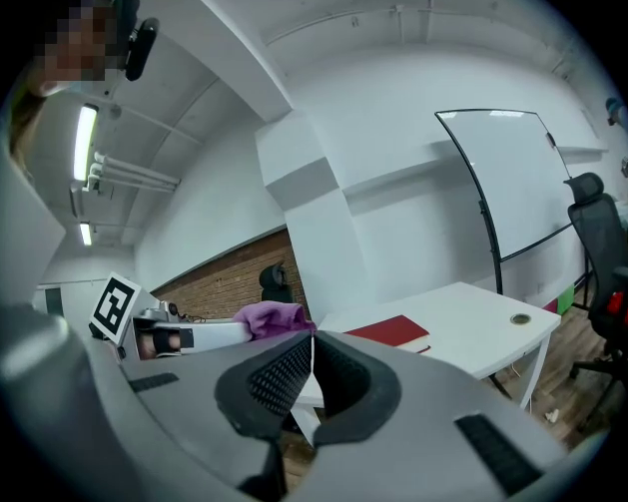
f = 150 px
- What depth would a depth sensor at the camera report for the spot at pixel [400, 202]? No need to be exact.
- The distance from the camera to the spot at pixel [400, 202] comes out to 0.89 meters.
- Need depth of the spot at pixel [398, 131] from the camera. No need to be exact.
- In camera coordinates, the spot at pixel [398, 131] has a depth of 0.76 meters.
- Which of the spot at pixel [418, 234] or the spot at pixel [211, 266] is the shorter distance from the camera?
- Of the two, the spot at pixel [418, 234] and the spot at pixel [211, 266], the one nearest the camera is the spot at pixel [418, 234].
